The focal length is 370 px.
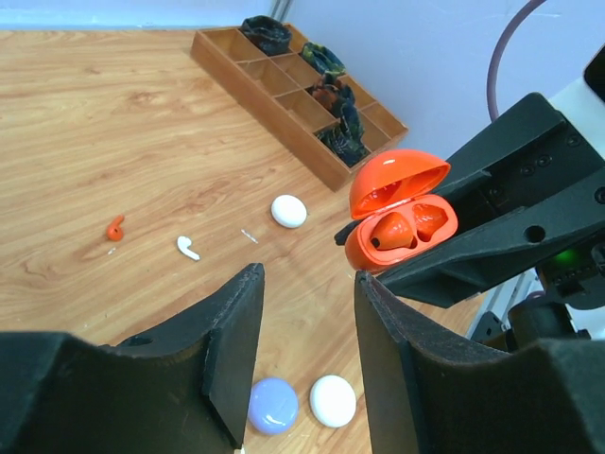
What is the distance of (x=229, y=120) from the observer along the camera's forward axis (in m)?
0.578

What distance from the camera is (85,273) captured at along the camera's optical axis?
0.349 metres

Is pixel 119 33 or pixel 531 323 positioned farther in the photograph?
pixel 119 33

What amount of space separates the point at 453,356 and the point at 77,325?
0.348 m

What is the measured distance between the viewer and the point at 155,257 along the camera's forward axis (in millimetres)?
391

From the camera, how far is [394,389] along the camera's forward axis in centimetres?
8.0

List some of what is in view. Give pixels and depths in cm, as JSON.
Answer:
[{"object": "white earbud", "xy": [183, 247], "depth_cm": 40.8}, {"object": "loose orange-red earbud", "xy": [114, 228], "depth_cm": 37.9}]

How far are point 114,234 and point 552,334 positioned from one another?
481 millimetres

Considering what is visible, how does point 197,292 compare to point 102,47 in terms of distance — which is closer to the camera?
point 197,292

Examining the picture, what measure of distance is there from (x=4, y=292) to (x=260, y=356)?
23.4 centimetres

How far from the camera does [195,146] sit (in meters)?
0.513

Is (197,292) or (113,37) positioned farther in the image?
(113,37)

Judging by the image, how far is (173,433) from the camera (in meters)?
0.065

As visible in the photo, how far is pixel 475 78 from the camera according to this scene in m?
0.666

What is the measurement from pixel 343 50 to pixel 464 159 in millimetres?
707

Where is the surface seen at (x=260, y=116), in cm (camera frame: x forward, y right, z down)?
(60.7, -7.9, -18.6)

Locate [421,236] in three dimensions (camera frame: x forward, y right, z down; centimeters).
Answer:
(14.7, 4.5, 0.3)

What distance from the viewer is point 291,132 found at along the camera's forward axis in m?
0.587
